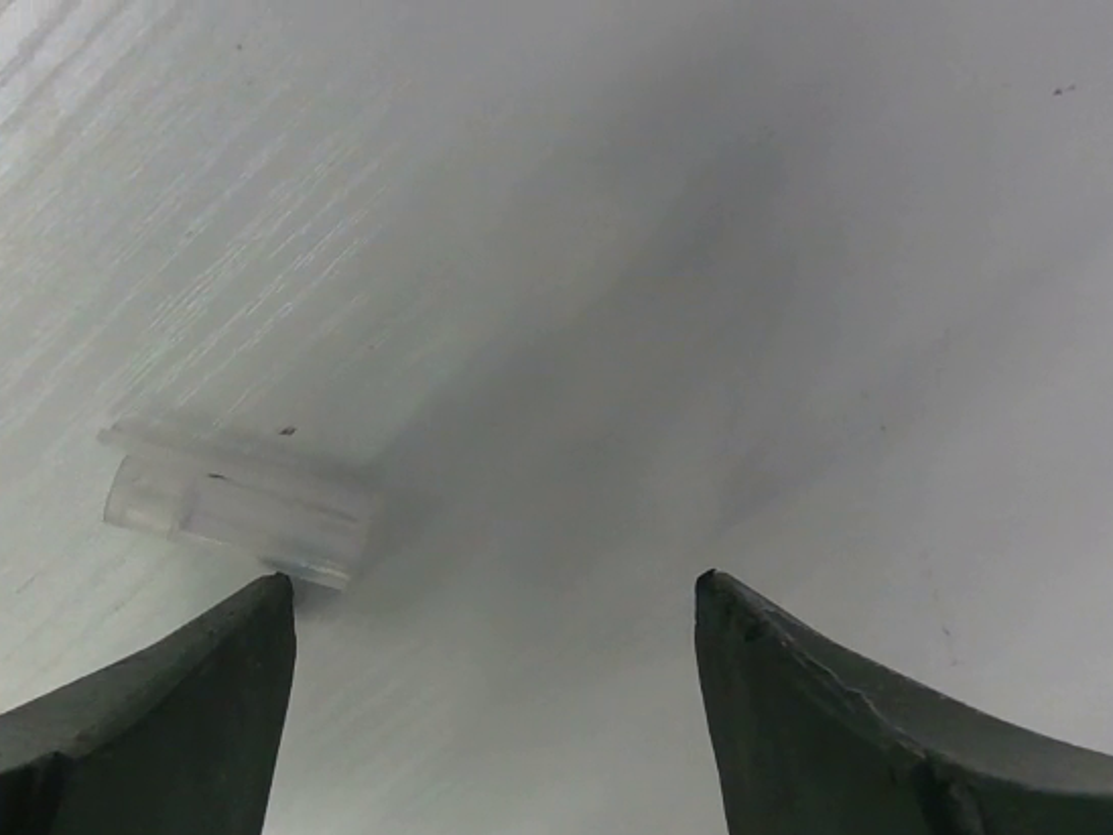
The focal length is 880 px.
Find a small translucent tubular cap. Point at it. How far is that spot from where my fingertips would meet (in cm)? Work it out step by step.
Where the fingertips would meet: pixel (492, 590), depth ~ 15.0 cm
Small translucent tubular cap: pixel (238, 496), depth ~ 14.4 cm
Ahead = object depth - fingertip depth = 14.4 - 15.0 = -0.6 cm
Right of the fingertips ~ -4.2 cm
Down from the fingertips ~ -1.6 cm
Straight-line distance = sqrt(ahead**2 + right**2 + down**2) = sqrt((-0.6)**2 + (-4.2)**2 + (-1.6)**2) = 4.5 cm
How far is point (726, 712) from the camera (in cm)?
12.7
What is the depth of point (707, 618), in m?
0.138
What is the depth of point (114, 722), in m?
0.084
